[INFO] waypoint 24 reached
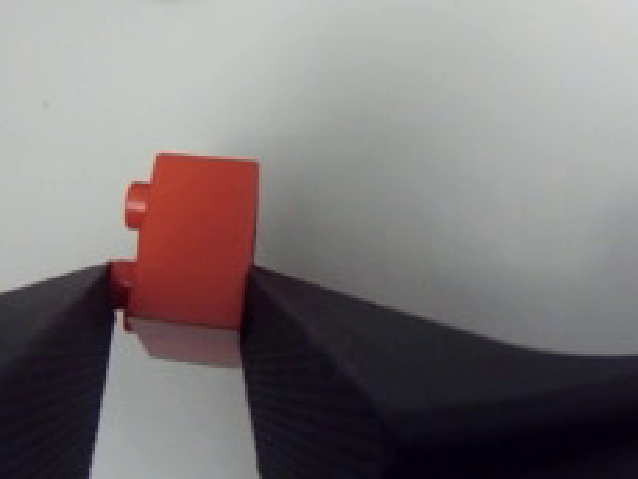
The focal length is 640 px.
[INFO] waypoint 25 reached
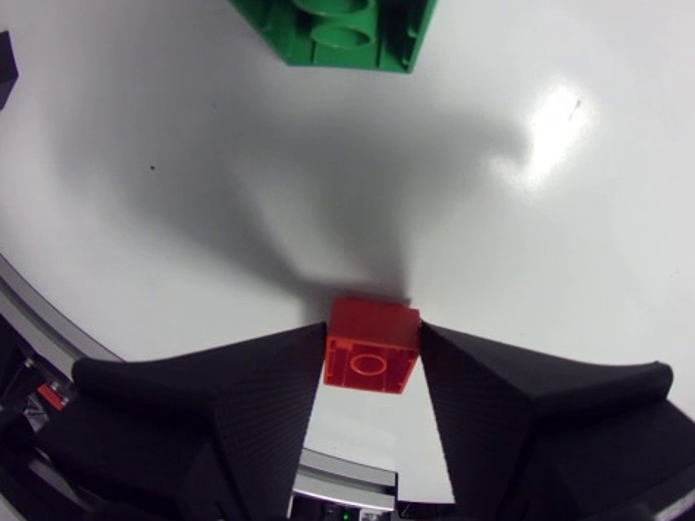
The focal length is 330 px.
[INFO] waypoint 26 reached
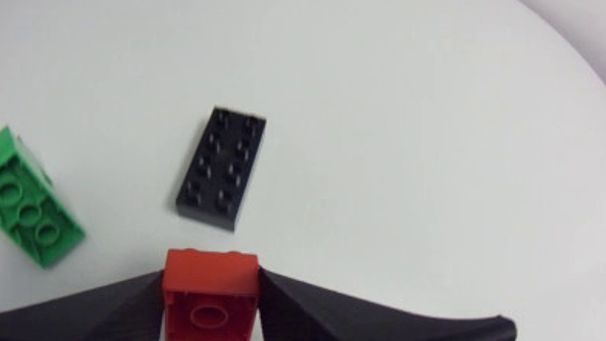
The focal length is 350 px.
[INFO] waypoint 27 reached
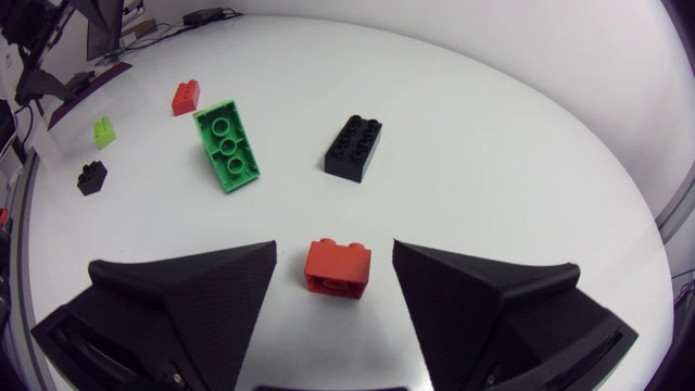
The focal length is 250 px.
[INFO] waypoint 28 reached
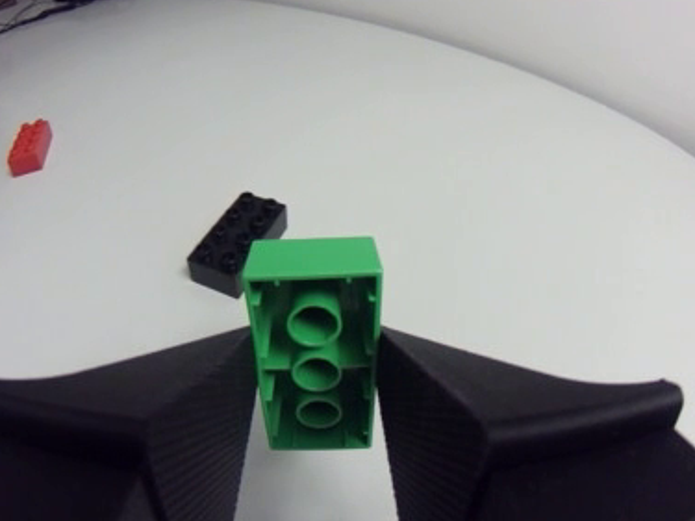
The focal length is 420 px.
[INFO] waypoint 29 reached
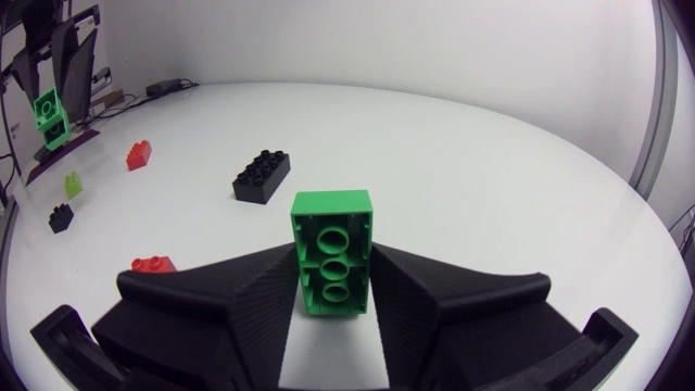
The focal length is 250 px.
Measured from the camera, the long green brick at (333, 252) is 0.097 m away.
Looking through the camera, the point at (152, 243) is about 0.162 m away.
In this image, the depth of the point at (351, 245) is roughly 0.108 m.
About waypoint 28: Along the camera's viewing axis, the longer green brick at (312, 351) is 0.101 m out.
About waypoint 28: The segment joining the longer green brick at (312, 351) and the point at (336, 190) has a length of 0.205 m.
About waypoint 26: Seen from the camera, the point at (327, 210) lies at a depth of 0.196 m.
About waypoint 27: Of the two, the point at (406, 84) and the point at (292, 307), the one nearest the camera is the point at (292, 307).
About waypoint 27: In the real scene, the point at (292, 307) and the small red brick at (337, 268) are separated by 0.042 m, point to point.
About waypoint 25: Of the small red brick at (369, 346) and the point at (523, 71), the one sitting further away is the small red brick at (369, 346).
